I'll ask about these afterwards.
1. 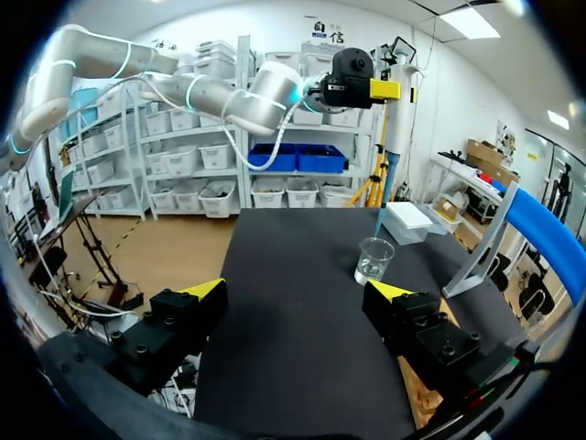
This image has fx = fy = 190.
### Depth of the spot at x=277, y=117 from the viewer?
38.6 cm

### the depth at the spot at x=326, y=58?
122.1 cm

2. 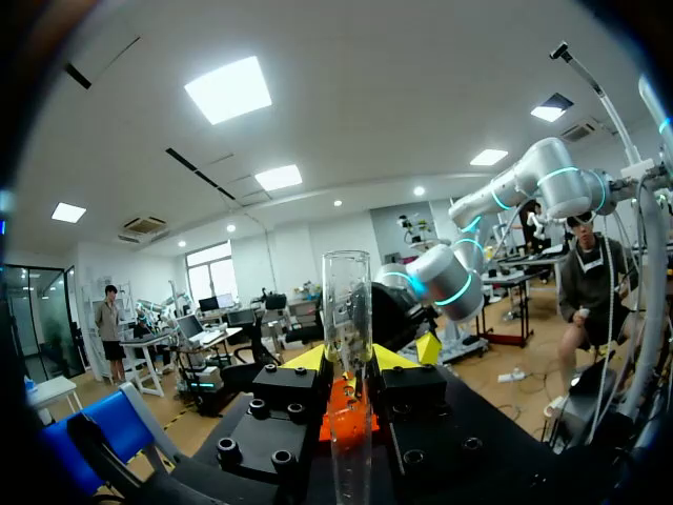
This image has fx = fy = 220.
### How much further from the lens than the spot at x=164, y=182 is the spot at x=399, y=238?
342.8 cm

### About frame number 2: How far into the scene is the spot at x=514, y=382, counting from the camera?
118.2 cm

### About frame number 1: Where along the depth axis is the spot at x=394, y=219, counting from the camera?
48.8 cm

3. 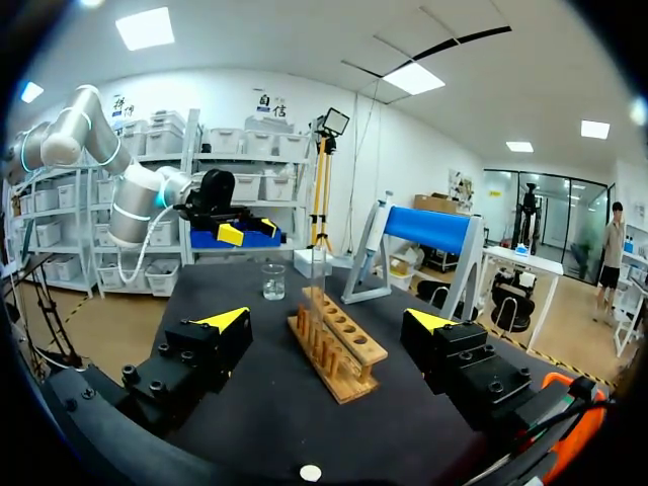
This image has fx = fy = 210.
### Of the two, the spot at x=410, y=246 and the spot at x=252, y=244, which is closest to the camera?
the spot at x=252, y=244

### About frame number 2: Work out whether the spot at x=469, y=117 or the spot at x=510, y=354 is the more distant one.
the spot at x=469, y=117

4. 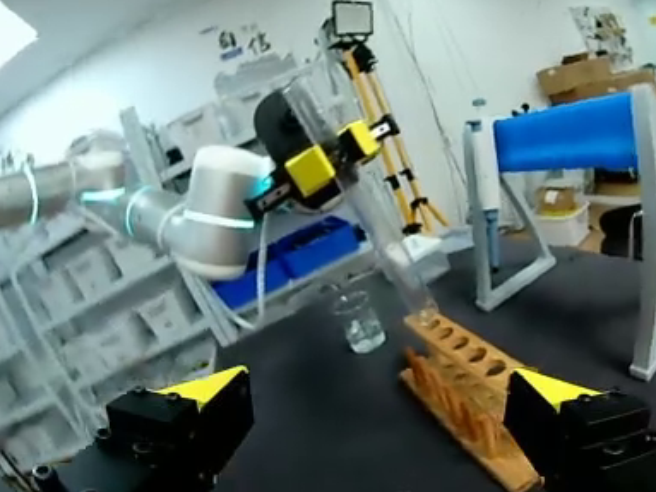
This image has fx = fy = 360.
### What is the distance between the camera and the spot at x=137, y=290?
224.6 cm

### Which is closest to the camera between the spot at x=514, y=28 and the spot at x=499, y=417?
the spot at x=499, y=417

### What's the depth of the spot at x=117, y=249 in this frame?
181.4 cm

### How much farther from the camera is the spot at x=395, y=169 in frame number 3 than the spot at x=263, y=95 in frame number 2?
184.4 cm

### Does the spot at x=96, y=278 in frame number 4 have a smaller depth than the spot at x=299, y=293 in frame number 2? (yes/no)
yes

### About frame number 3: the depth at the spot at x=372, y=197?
306.1 cm

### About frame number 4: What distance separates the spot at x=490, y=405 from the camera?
32.2 cm

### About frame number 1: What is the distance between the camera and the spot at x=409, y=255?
42.9 cm

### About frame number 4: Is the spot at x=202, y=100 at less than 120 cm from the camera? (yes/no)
no

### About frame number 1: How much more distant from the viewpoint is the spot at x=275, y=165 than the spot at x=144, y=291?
59.8 cm

